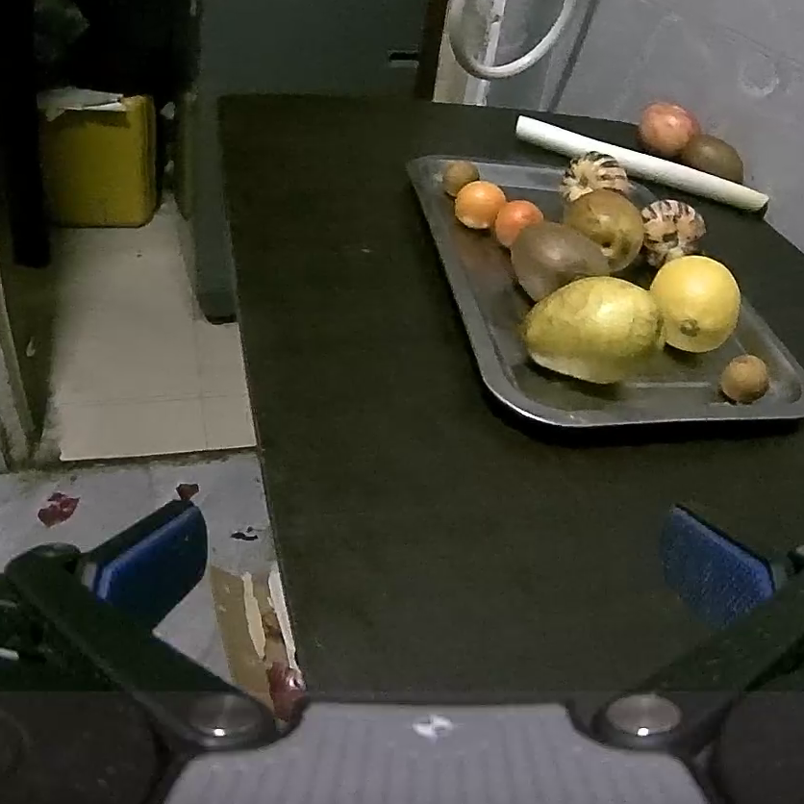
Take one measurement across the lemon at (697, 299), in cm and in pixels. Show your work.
Actual size ~ 5.5 cm
Edge pixels: (684, 256), (712, 349)
Apparent size = sqrt((712 - 684)**2 + (349 - 256)**2) = 97 px
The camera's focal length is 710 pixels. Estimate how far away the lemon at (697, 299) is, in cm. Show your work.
Distance = focal length * actual size / apparent size = 710 * 5.5 / 97 = 40.3 cm
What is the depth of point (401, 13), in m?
1.19
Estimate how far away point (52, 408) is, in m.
1.22
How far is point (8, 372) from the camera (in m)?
1.00
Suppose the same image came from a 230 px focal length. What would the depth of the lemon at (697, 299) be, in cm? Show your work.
Distance = focal length * actual size / apparent size = 230 * 5.5 / 97 = 13.0 cm
